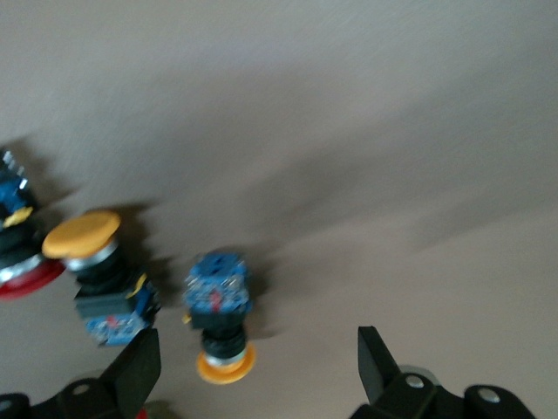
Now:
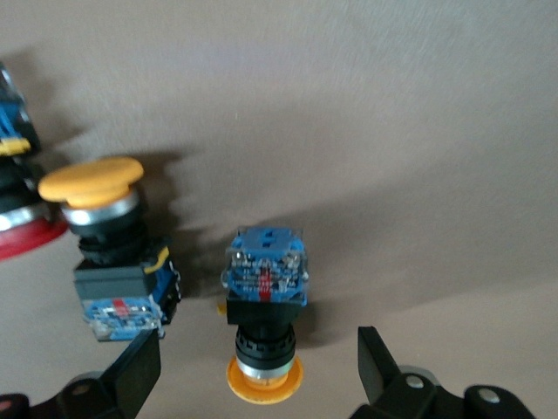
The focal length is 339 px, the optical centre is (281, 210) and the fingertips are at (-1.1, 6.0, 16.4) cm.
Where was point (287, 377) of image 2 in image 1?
[243, 361]
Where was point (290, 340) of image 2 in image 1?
[241, 336]
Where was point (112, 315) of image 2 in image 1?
[106, 327]
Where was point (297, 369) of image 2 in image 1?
[250, 355]
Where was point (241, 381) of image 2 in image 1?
[207, 368]
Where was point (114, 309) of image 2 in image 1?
[108, 322]
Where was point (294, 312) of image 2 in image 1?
[240, 317]
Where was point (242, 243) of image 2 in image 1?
[198, 271]
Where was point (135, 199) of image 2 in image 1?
[115, 244]
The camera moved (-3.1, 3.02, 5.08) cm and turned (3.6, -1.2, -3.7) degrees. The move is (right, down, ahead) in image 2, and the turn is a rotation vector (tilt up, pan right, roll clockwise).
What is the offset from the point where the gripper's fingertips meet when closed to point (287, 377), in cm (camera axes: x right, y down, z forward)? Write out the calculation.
In image 1: (243, 361)
Lens distortion: small
Without the rotation = (243, 361) rotated by (-3.6, 1.2, 3.7) degrees = (238, 384)
Parallax in x = 238 - 287 = -49 px
Pixels from centre = 238 - 281 = -43 px
Depth = (focal length · move right - pixels from centre · move ahead) / parallax = (339 · (-3.1) - (-43) · 5.08) / (-49) = (-1050.9 - (-218.44)) / (-49) = -832.46 / (-49) = 17.0 cm
Right of the camera = (x - centre x) · depth / focal length = (287 - 281) · 17.0 / 339 = 0.3 cm
Down from the camera = (y - centre y) · depth / focal length = (377 - 210) · 17.0 / 339 = 8.4 cm
From the fingertips = (right, down, depth) - fingertips = (0.3, 8.4, 17.0) - (-1.1, 6.0, 16.4) = (1.4, 2.4, 0.6) cm
Is that point where the fingertips would close? no
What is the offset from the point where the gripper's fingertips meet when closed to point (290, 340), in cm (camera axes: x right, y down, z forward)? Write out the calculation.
In image 1: (241, 336)
Lens distortion: small
Without the rotation = (241, 336) rotated by (-3.6, 1.2, 3.7) degrees = (238, 358)
Parallax in x = 238 - 290 = -52 px
Pixels from centre = 238 - 281 = -43 px
Depth = (focal length · move right - pixels from centre · move ahead) / parallax = (339 · (-3.1) - (-43) · 5.08) / (-52) = (-1050.9 - (-218.44)) / (-52) = -832.46 / (-52) = 16.0 cm
Right of the camera = (x - centre x) · depth / focal length = (290 - 281) · 16.0 / 339 = 0.4 cm
Down from the camera = (y - centre y) · depth / focal length = (340 - 210) · 16.0 / 339 = 6.1 cm
From the fingertips = (right, down, depth) - fingertips = (0.4, 6.1, 16.0) - (-1.1, 6.0, 16.4) = (1.5, 0.1, -0.4) cm
Is that point where the fingertips would close? yes
